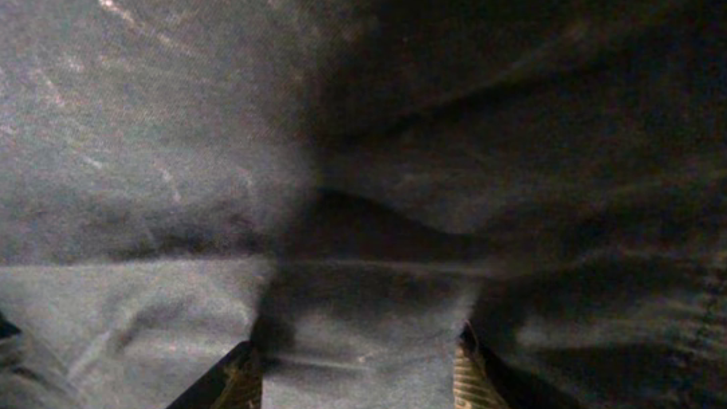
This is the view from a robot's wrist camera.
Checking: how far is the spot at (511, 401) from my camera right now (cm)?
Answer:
6.5 cm
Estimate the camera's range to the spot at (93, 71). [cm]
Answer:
10.3 cm
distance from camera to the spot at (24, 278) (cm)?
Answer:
13.6 cm
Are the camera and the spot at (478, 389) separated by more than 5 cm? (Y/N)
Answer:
Y
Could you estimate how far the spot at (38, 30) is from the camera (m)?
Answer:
0.101 m
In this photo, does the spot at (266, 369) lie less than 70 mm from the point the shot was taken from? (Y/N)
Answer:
N
